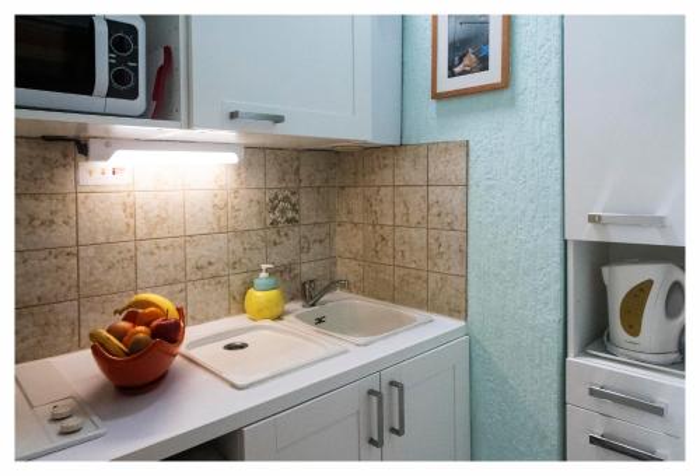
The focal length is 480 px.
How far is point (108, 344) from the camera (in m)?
1.049
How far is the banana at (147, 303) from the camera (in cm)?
123.9
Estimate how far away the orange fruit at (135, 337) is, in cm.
108.2
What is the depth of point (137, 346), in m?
1.067
